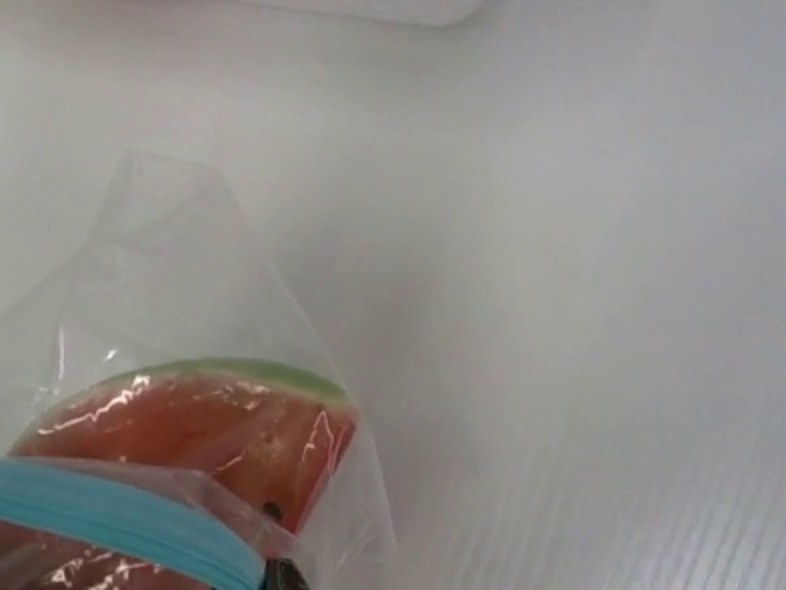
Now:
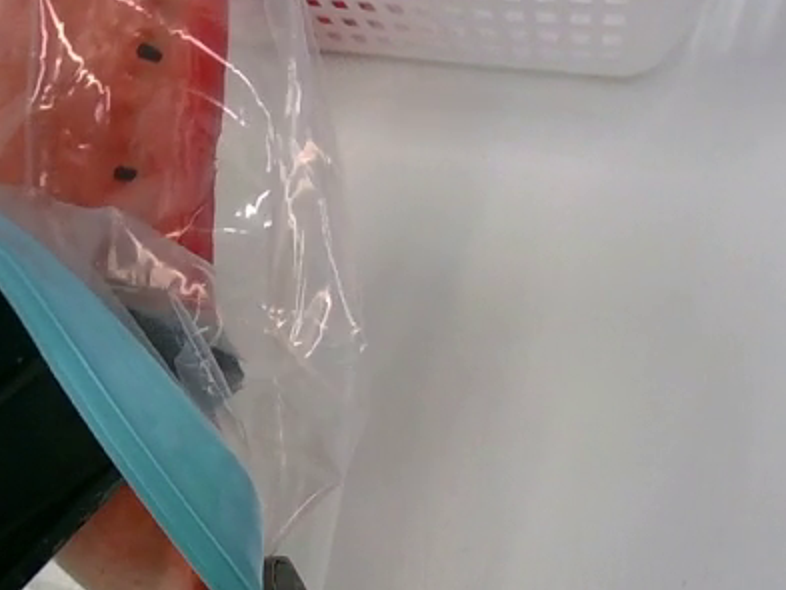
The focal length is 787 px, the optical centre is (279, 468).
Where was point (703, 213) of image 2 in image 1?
[507, 185]
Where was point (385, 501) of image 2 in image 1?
hidden
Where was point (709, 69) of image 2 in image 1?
[526, 16]
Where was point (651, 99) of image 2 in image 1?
[465, 51]
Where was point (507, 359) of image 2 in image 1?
[310, 341]
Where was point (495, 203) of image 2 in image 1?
[304, 169]
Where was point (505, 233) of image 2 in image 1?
[313, 203]
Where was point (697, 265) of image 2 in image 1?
[496, 243]
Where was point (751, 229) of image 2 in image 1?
[552, 204]
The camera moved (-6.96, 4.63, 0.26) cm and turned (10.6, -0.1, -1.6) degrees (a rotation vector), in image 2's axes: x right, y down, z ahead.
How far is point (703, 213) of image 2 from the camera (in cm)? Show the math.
Same point in image 1: (507, 185)
Lens distortion: small
Without the rotation = (507, 185) rotated by (-10.6, 0.1, 1.6) degrees = (503, 347)
Parallax in x = 503 - 703 = -200 px
Pixels from centre = 503 - 279 = 224 px
Depth = (focal length * move right - pixels from centre * move ahead) / parallax = (787 * (-6.96) - 224 * 0.26) / (-200) = (-5477.52 - 58.24) / (-200) = -5535.76 / (-200) = 27.7 cm
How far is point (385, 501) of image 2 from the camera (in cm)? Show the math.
Same point in image 1: hidden, so can't triangulate
Depth: about 28.2 cm
